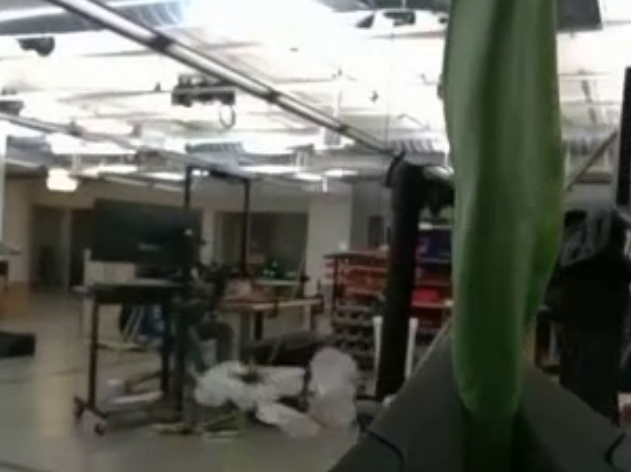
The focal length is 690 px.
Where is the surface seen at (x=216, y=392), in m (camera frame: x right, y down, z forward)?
(-0.605, 0.989, 4.386)

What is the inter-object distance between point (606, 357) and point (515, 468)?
0.591 meters

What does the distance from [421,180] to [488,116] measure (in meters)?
0.971

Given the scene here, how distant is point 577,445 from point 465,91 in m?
0.043

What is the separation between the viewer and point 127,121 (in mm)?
5631

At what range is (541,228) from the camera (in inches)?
3.29

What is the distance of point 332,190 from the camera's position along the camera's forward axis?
17.245 feet

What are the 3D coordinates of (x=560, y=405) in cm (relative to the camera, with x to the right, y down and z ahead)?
(3.0, 2.1, 7.9)

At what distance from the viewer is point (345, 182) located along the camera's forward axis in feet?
17.267

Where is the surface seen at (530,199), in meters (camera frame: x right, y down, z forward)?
(0.026, -0.005, 0.081)

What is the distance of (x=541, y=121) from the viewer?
81 millimetres

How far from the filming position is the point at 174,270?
471.7cm

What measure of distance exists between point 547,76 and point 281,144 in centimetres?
544.9

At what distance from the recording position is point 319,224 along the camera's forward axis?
522.2cm

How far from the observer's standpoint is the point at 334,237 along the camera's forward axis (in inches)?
204.79

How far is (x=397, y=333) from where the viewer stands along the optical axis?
1046 mm
